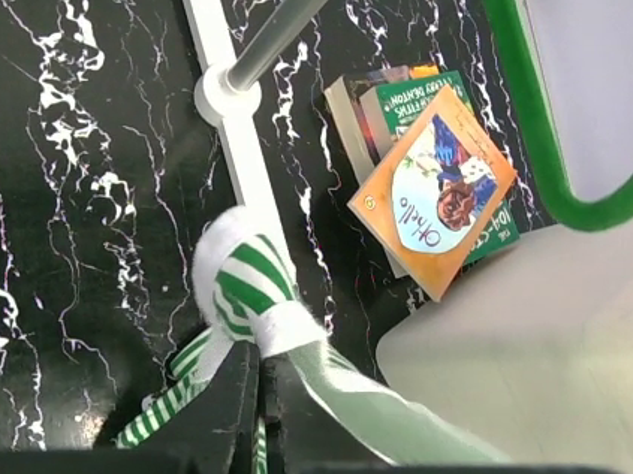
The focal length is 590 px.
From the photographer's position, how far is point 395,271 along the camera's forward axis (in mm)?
619

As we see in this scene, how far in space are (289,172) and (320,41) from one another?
15.9 cm

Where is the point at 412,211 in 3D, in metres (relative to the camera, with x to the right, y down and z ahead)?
(0.091, -0.023, 0.571)

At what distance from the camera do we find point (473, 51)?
0.76 m

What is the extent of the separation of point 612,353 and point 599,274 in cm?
10.1

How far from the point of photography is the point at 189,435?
0.08m

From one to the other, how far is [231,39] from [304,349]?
0.48 meters

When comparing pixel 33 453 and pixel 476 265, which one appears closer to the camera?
pixel 33 453

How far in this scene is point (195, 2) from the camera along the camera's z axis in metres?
0.54

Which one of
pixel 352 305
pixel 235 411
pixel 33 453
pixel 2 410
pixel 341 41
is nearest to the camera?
pixel 33 453

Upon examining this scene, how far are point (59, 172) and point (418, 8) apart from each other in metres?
0.47

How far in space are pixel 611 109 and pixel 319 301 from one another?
1.759ft

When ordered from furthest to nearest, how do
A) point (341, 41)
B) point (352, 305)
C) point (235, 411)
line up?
point (341, 41) > point (352, 305) > point (235, 411)

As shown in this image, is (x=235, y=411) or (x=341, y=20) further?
(x=341, y=20)

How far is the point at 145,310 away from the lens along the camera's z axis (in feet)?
1.57

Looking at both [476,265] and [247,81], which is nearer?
[247,81]

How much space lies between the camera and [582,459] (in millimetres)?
434

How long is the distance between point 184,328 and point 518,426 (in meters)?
0.29

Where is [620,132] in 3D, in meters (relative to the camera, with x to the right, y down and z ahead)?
(0.410, -0.140, 0.828)

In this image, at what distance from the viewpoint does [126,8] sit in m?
0.53

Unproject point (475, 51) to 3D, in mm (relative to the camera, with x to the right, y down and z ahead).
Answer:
(197, -232, 764)

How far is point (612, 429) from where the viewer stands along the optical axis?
402 mm

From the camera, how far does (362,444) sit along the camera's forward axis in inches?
3.19
